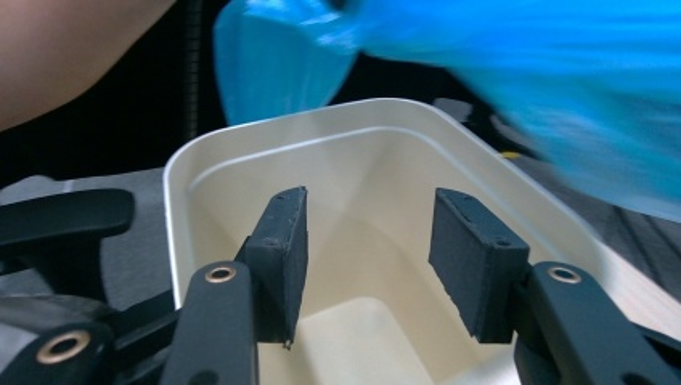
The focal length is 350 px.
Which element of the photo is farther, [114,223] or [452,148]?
[114,223]

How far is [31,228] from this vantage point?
44.7cm

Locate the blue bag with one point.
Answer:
[562,89]

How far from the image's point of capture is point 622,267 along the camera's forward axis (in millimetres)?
507

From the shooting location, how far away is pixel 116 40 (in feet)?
0.952

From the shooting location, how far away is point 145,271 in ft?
3.909

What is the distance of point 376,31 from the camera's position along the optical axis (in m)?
0.123

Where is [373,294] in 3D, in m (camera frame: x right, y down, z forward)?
(0.035, 0.107, 0.365)

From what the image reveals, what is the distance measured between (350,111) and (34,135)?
132.7 cm

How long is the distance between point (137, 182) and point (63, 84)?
1369 mm

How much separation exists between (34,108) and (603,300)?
1.419 feet

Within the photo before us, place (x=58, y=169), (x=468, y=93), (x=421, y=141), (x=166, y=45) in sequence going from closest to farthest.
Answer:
1. (x=421, y=141)
2. (x=166, y=45)
3. (x=58, y=169)
4. (x=468, y=93)

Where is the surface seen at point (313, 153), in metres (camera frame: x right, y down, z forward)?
(-0.018, -0.027, 0.241)

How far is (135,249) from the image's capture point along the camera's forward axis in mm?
1258

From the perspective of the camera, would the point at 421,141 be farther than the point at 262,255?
Yes

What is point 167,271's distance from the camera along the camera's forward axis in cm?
119.0

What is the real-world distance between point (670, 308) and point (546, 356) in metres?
0.577

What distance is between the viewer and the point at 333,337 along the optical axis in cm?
34.2
